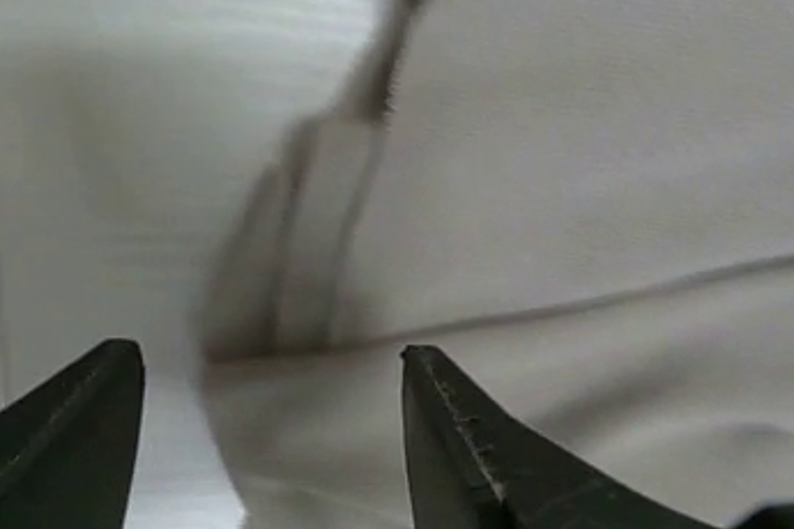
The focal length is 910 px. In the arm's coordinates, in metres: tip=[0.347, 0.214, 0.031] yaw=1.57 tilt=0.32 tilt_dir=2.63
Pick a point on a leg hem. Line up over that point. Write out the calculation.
Leg hem: at (318, 231)
Spot straight below the gripper: (253, 287)
Error right in the image ≈ 0.012 m
Error up in the image ≈ 0.012 m
Image right, in the arm's axes = (cos(yaw), sin(yaw)) = (cos(1.57), sin(1.57)) = (0.001, 1.000)
Image up, in the arm's axes = (-sin(yaw), cos(yaw)) = (-1.000, 0.001)
Move = error right × image right + error up × image up = 0.012 × (0.001, 1.000) + 0.012 × (-1.000, 0.001) = (-0.012, 0.012) m
New position = tip + move = (0.347, 0.214) + (-0.012, 0.012) = (0.335, 0.226) m
Length of the move = √((-0.012)² + 0.012²) = 0.017 m
Lined up to begin with (within 0.02 m)? 0.017 < 0.02, so yes
